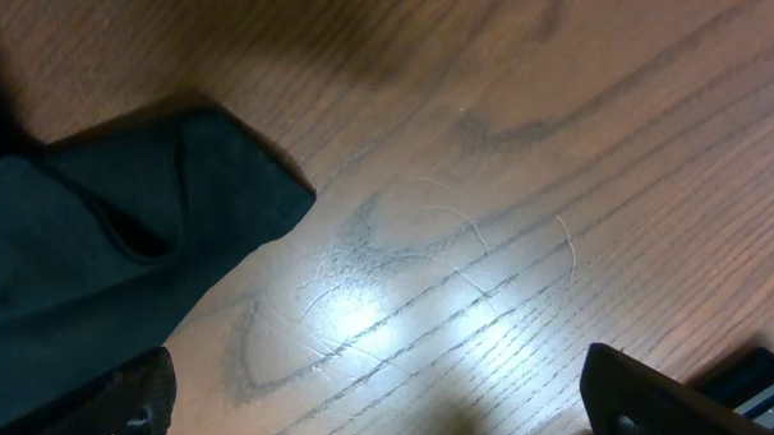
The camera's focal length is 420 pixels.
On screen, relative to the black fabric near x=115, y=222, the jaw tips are lower.
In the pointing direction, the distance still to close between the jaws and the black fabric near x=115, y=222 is 0.10 meters.
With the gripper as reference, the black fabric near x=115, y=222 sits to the left.
